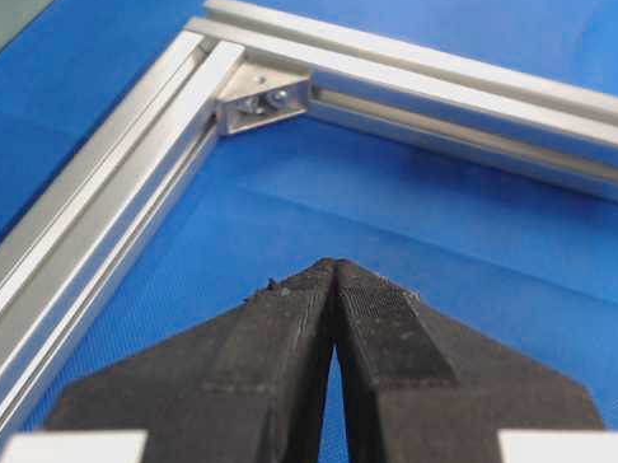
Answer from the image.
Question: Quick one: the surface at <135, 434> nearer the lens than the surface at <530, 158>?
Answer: Yes.

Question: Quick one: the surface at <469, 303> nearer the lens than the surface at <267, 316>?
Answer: No.

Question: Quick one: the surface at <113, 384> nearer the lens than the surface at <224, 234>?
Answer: Yes.

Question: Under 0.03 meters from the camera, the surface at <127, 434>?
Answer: No.

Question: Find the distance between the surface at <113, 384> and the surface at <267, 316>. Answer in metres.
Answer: Approximately 0.034 meters.

